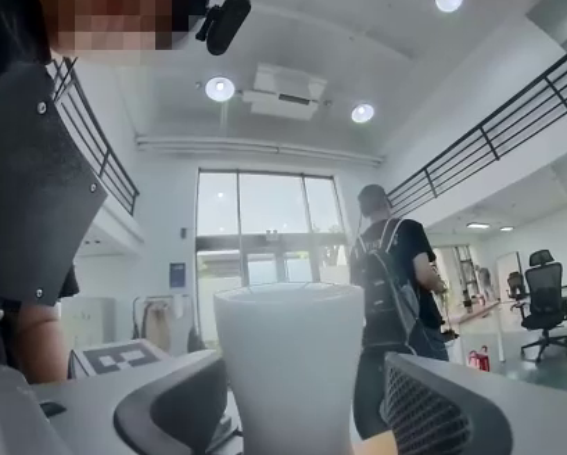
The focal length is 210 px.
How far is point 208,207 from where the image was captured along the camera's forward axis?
5.815 meters

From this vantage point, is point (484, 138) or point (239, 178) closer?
point (484, 138)

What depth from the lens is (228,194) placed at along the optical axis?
6113 mm

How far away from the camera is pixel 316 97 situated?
5262mm

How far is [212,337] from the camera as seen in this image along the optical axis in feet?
15.327

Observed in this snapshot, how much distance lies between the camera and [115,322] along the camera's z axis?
12.716 ft

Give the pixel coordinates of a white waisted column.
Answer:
(286,422)

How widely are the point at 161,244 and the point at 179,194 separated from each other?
4.716ft

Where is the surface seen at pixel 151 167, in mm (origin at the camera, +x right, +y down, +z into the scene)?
(-3734, -1741, 5460)

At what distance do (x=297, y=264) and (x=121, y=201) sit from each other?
480.2cm

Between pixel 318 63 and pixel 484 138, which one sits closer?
pixel 484 138

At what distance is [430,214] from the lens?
5.089 metres

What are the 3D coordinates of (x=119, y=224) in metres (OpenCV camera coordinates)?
(-3.278, -0.123, 3.701)

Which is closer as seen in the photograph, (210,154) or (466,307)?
(466,307)

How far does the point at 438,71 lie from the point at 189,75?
21.797 ft

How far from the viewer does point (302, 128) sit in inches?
259.92

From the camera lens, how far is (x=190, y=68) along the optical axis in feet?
14.631

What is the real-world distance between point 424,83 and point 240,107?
5400 millimetres
